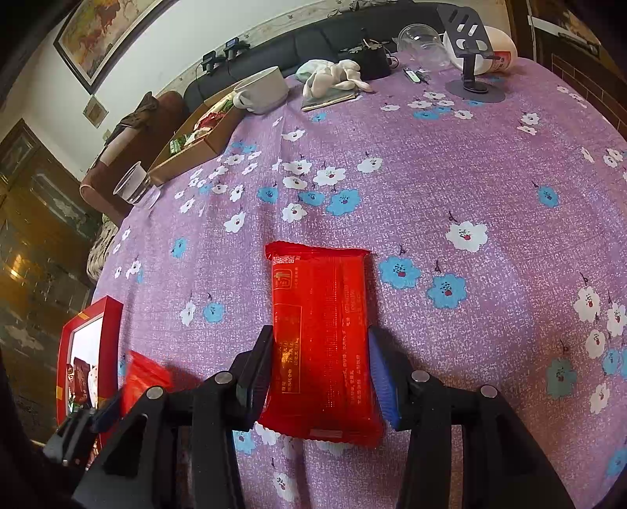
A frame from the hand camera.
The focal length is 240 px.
From where this photo was taken, how far away is the crumpled white cloth located at (333, 76)?
A: 44.7 cm
B: 25.0 cm
C: 80.1 cm
B: 25.0 cm

Which is further off, point (272, 394) or the big white mug located at (265, 90)?
A: the big white mug located at (265, 90)
B: point (272, 394)
A: the big white mug located at (265, 90)

point (172, 309) vs point (301, 411), which is further away
A: point (301, 411)
B: point (172, 309)
B: point (172, 309)

I want to know how far point (248, 368) is from the camera.
A: 8.3 cm
B: 5.2 cm
A: 8.3 cm

please estimate depth for point (251, 326)
A: 6.4 cm
B: 9.8 cm
C: 15.1 cm
C: 15.1 cm

Please tell me the depth of point (162, 233) as seen from the camera.
A: 26.2 cm
B: 5.7 cm
C: 9.4 cm
D: 15.7 cm
A: 26.2 cm

What's the camera's distance to point (234, 338)?
A: 15.2 cm
B: 8.0 cm
A: 15.2 cm

